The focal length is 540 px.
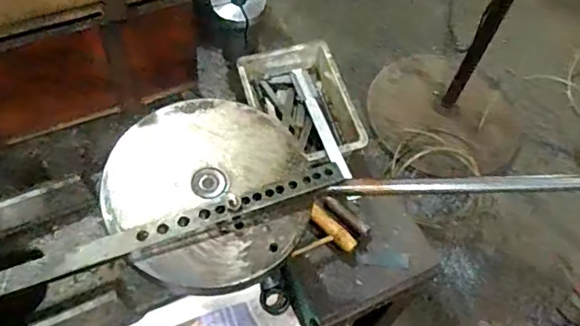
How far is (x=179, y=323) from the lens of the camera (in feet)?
1.731

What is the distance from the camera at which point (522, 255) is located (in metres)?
1.424

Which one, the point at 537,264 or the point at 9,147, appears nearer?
the point at 9,147

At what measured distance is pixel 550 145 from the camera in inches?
64.24

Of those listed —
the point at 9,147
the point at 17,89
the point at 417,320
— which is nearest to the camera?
the point at 17,89

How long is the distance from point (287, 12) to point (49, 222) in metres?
1.503

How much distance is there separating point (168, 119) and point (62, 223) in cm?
13.8

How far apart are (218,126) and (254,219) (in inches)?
4.24

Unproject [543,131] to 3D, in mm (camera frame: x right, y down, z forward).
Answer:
(762, -96, 1628)

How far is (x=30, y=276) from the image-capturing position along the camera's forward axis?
42.3 centimetres

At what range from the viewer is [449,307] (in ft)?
4.384

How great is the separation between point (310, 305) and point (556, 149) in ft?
4.348

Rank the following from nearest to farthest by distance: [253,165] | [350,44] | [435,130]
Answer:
1. [253,165]
2. [435,130]
3. [350,44]

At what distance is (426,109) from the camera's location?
1.574m

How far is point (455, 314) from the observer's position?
4.373 ft

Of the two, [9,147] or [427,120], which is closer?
[9,147]

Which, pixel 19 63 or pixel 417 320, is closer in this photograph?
pixel 19 63

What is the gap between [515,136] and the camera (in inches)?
64.06

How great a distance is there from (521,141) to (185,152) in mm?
1374

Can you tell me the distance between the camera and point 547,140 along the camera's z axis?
163.0 centimetres

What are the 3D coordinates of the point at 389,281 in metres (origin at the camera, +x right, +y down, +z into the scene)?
(0.109, 0.130, 0.604)

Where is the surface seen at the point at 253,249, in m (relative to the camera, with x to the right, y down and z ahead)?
(-0.031, 0.074, 0.464)

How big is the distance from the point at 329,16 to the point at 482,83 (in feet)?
2.098
